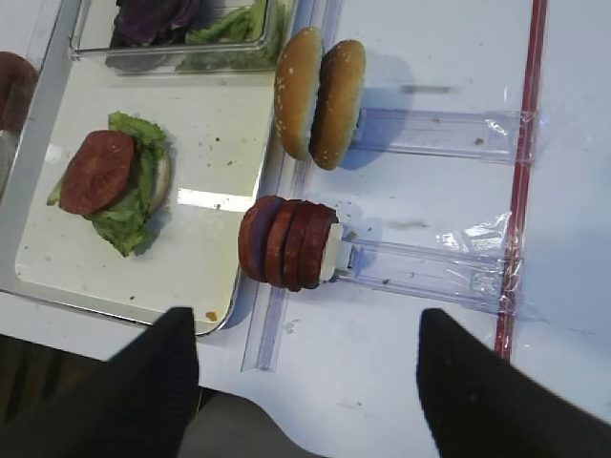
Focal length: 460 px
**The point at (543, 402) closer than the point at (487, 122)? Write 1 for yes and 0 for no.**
1

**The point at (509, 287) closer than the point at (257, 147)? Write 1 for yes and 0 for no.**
1

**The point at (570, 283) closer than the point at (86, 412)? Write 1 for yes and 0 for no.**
0

